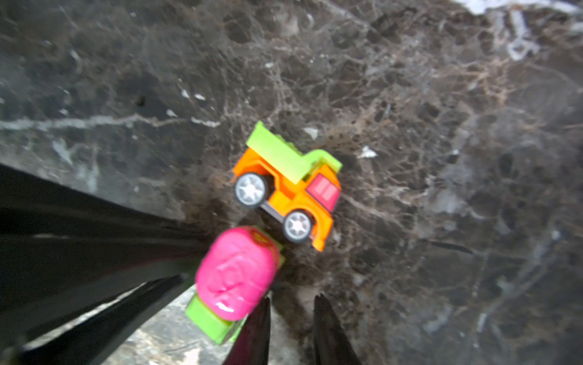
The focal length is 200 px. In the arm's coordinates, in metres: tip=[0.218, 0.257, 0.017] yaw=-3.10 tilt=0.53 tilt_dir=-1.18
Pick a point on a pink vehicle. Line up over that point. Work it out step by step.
Pink vehicle: pixel (243, 260)
Going straight down, the gripper lands at: (292, 295)
Gap right in the picture ≈ -0.011 m
Gap up in the picture ≈ 0.025 m
Picture right, in the arm's axes = (cos(yaw), sin(yaw)) = (cos(-3.10), sin(-3.10)) = (-0.999, -0.042)
Picture up, in the arm's axes = (-sin(yaw), cos(yaw)) = (0.042, -0.999)
Move = gap right × picture right + gap up × picture up = -0.011 × (-0.999, -0.042) + 0.025 × (0.042, -0.999) = (0.012, -0.025) m
Goal = tip + move = (0.218, 0.257) + (0.012, -0.025) = (0.230, 0.232) m
Length of the move = √(0.012² + (-0.025)²) = 0.028 m
Already lined up (within 0.02 m)? 0.028 ≥ 0.02, so no
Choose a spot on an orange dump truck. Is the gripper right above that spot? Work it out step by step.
Orange dump truck: pixel (304, 190)
Going straight down, the gripper lands at: (292, 295)
Gap right in the picture ≈ 0.009 m
Gap up in the picture ≈ 0.049 m
Picture right, in the arm's axes = (cos(yaw), sin(yaw)) = (cos(-3.10), sin(-3.10)) = (-0.999, -0.042)
Picture up, in the arm's axes = (-sin(yaw), cos(yaw)) = (0.042, -0.999)
Move = gap right × picture right + gap up × picture up = 0.009 × (-0.999, -0.042) + 0.049 × (0.042, -0.999) = (-0.007, -0.049) m
Goal = tip + move = (0.218, 0.257) + (-0.007, -0.049) = (0.211, 0.208) m
Length of the move = √((-0.007)² + (-0.049)²) = 0.049 m
Lined up (within 0.02 m)? 0.049 ≥ 0.02, so no
